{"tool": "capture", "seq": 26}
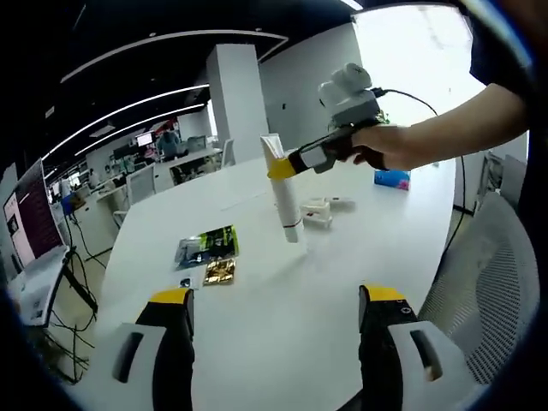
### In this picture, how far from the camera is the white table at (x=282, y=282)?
~0.29 meters.

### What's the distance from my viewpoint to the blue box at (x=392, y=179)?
~0.53 meters.

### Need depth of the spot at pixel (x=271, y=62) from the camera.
~3.13 meters.

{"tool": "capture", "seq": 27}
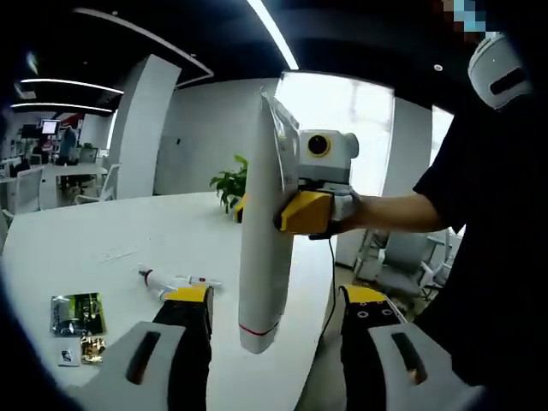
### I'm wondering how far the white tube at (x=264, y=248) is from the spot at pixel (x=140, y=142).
~3.05 meters.

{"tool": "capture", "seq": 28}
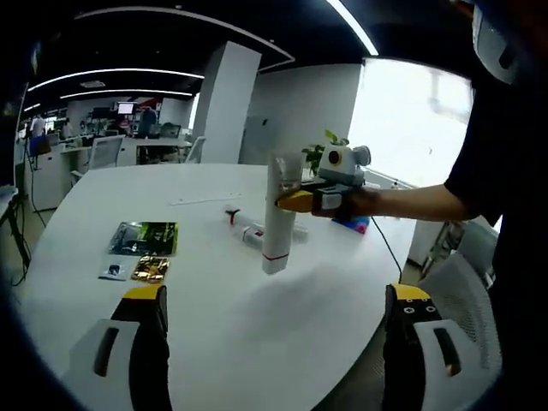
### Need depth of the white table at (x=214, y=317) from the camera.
~0.21 meters.

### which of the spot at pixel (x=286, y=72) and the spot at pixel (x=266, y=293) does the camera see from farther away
The spot at pixel (x=286, y=72).

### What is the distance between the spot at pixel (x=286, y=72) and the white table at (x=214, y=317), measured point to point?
~4.08 meters.

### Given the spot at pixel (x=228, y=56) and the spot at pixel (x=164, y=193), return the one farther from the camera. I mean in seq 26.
The spot at pixel (x=228, y=56).

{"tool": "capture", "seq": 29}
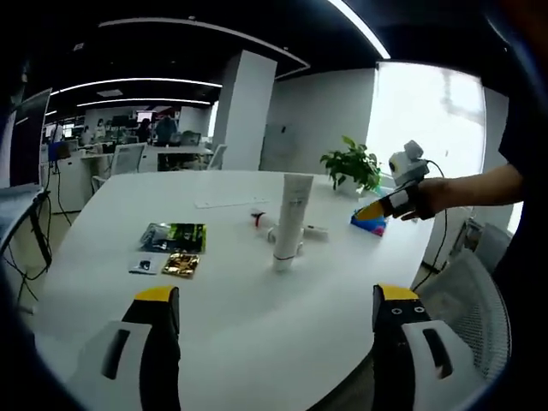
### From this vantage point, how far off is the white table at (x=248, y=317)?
~0.23 meters.

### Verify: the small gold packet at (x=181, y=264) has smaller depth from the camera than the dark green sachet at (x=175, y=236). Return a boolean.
True

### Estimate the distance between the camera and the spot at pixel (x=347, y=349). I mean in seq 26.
~0.16 meters.

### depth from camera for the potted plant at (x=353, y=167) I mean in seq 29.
~0.99 meters.

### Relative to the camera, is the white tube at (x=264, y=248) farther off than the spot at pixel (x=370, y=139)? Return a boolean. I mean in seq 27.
False

